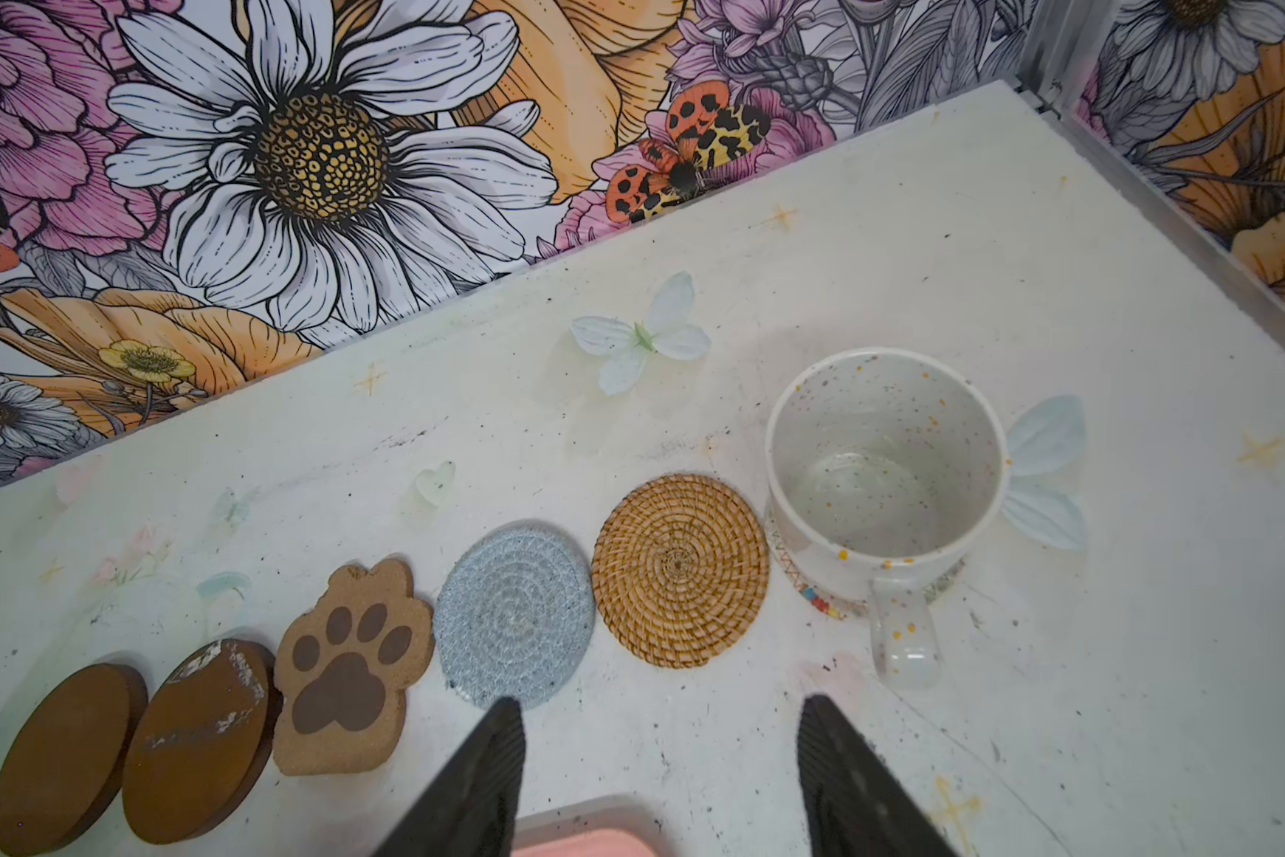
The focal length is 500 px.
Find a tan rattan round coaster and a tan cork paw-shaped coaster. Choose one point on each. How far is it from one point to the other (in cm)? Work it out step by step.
Tan rattan round coaster: pixel (681, 548), depth ≈ 30.0 cm
Tan cork paw-shaped coaster: pixel (356, 649), depth ≈ 32.1 cm
Gap in the image plane ≈ 21.9 cm
Depth gap = 32.1 − 30.0 = 2.1 cm
Total distance = √(gap in the image plane² + depth gap²) = √(21.9² + 2.1²) = 22.0 cm
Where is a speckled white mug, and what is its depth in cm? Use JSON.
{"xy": [888, 467], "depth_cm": 28.1}
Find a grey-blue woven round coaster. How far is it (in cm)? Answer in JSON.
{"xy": [514, 618], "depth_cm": 30.3}
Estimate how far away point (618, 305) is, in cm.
40.2
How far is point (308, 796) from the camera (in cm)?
29.5
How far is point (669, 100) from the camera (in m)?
0.399
